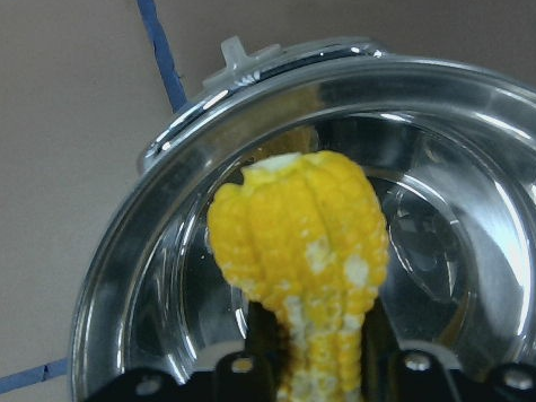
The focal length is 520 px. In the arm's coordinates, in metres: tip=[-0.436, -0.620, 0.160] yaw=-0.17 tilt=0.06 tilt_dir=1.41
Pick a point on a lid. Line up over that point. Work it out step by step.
Lid: at (503, 188)
Where the gripper would land: (313, 320)
Error right in the image ≈ 0.102 m
Error up in the image ≈ 0.023 m
Image right, in the arm's axes = (cos(yaw), sin(yaw)) = (cos(-0.17), sin(-0.17)) = (0.986, -0.169)
Image up, in the arm's axes = (-sin(yaw), cos(yaw)) = (0.169, 0.986)
Move = error right × image right + error up × image up = 0.102 × (0.986, -0.169) + 0.023 × (0.169, 0.986) = (0.104, 0.005) m
New position = tip + move = (-0.436, -0.620) + (0.104, 0.005) = (-0.332, -0.615) m
Distance to move = √(0.104² + 0.005²) = 0.104 m
Lined up already (within 0.02 m)? 0.104 ≥ 0.02, so no
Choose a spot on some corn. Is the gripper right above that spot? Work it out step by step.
Corn: at (298, 235)
Where the gripper would land: (313, 320)
Error right in the image ≈ -0.004 m
Error up in the image ≈ 0.032 m
Image right, in the arm's axes = (cos(yaw), sin(yaw)) = (cos(-0.17), sin(-0.17)) = (0.986, -0.169)
Image up, in the arm's axes = (-sin(yaw), cos(yaw)) = (0.169, 0.986)
Move = error right × image right + error up × image up = -0.004 × (0.986, -0.169) + 0.032 × (0.169, 0.986) = (0.001, 0.032) m
New position = tip + move = (-0.436, -0.620) + (0.001, 0.032) = (-0.435, -0.588) m
Distance to move = √(0.001² + 0.032²) = 0.032 m
Lined up (within 0.02 m)? 0.032 ≥ 0.02, so no
